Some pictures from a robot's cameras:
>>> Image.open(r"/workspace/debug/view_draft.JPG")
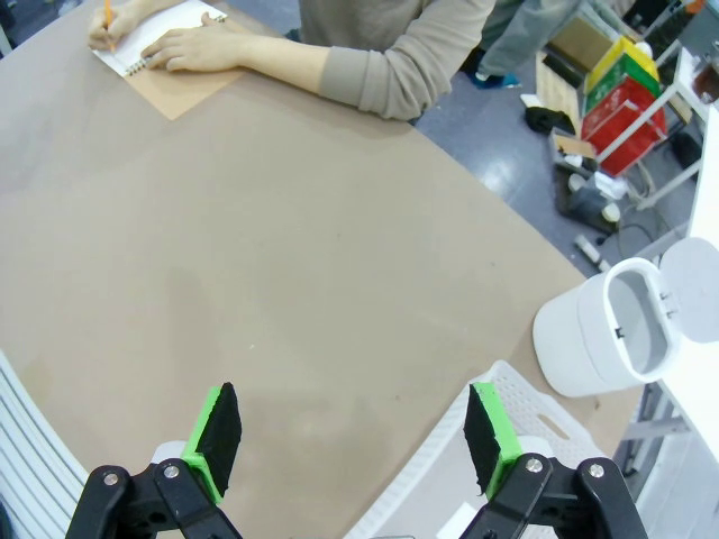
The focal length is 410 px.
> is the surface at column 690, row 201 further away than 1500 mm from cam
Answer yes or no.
Yes
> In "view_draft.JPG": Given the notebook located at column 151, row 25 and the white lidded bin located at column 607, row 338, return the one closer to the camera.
The white lidded bin
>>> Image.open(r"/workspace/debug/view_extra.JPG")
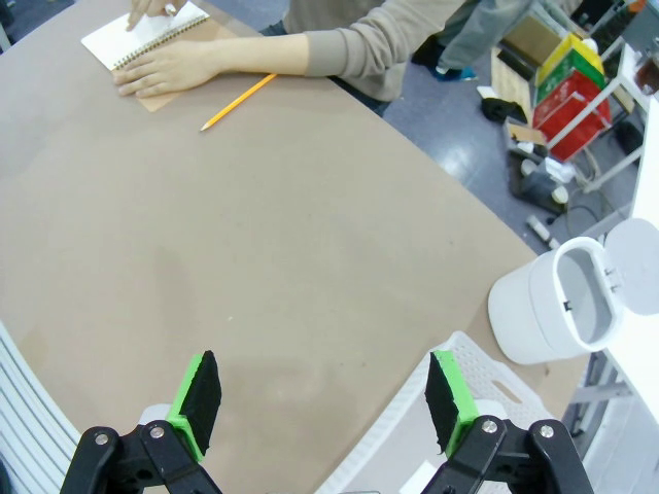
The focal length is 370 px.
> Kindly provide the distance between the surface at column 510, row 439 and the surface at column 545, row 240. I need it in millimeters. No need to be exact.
Approx. 1865 mm
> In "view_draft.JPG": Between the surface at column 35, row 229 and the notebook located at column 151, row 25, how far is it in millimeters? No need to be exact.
Approx. 396 mm
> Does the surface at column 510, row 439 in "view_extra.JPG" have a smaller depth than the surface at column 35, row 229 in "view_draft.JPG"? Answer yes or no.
Yes
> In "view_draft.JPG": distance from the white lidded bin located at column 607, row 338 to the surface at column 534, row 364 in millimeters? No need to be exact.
Approx. 126 mm
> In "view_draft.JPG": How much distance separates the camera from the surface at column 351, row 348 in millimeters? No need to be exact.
Approx. 427 mm
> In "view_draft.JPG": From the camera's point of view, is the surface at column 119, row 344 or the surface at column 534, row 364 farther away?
The surface at column 534, row 364
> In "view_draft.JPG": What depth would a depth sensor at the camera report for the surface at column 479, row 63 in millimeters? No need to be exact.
Approx. 1834 mm
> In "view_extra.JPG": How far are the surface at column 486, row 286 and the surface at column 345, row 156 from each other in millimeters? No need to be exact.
Approx. 266 mm
